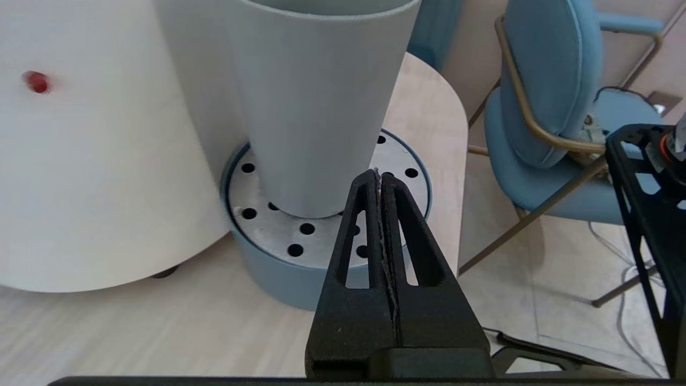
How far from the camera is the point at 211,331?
195mm

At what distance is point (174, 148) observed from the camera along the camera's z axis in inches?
6.02

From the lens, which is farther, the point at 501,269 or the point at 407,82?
the point at 501,269

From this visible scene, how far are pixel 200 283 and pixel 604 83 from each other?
4.318 feet

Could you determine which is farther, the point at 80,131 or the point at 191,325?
the point at 191,325

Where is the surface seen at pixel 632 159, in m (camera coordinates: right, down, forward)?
(0.323, -0.042, 0.387)

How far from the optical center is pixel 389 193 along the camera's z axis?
0.360ft

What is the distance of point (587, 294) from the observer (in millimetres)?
1051

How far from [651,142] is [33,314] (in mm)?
558

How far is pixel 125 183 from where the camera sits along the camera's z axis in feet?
0.48

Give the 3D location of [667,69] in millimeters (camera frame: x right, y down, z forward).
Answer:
(949, -371, 1017)

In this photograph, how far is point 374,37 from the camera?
10.9cm

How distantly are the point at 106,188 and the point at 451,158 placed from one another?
0.25 metres

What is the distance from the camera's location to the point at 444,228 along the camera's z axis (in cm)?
24.9

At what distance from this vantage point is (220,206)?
0.20 m

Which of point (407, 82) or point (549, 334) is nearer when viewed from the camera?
point (407, 82)

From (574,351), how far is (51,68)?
1193 millimetres

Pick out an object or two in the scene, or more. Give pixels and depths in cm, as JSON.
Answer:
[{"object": "blue chair", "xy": [546, 107], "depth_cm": 61.7}, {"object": "round drip tray", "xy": [278, 267], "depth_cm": 17.5}, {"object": "grey-blue cup", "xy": [315, 107], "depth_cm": 12.5}]
